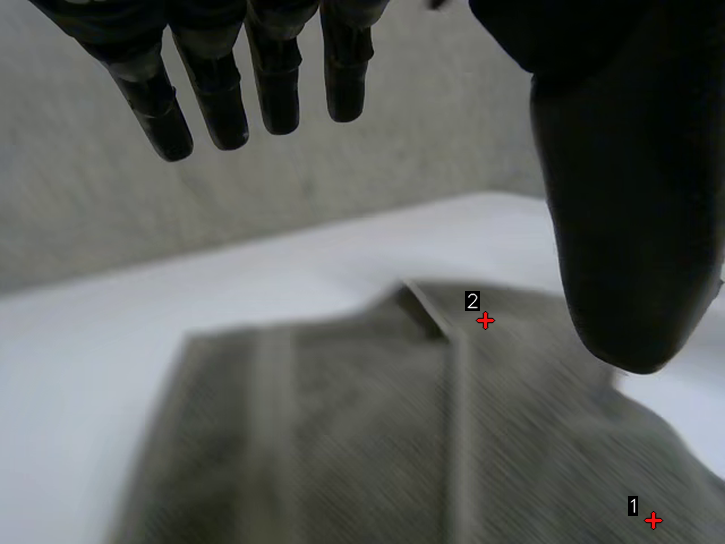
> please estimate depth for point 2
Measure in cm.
~40.6 cm
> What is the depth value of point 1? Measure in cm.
~21.1 cm
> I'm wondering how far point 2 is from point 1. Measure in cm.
~21.1 cm
